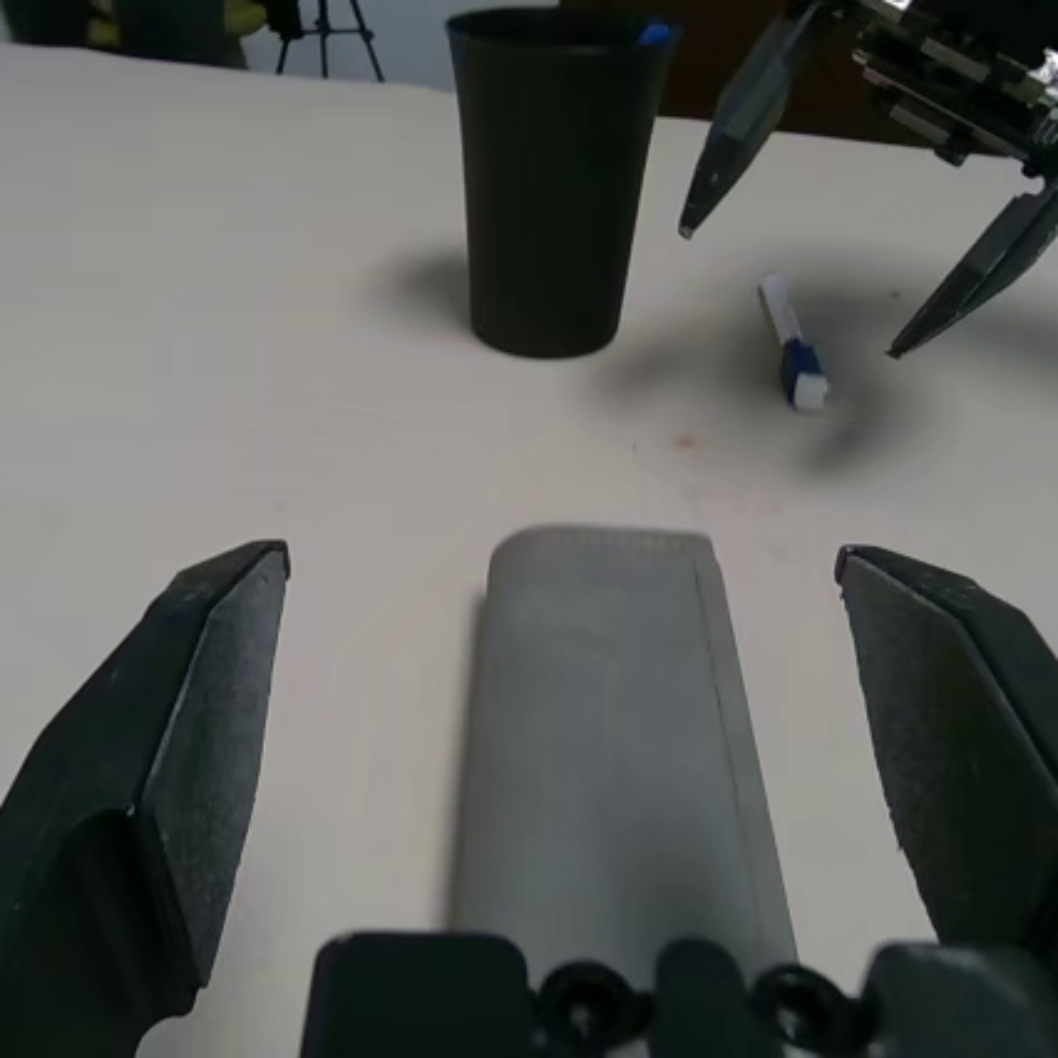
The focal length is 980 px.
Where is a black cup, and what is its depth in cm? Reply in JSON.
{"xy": [560, 88], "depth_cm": 31.1}
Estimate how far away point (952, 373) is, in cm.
37.0
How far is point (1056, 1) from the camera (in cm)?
25.8
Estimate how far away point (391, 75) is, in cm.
235.0
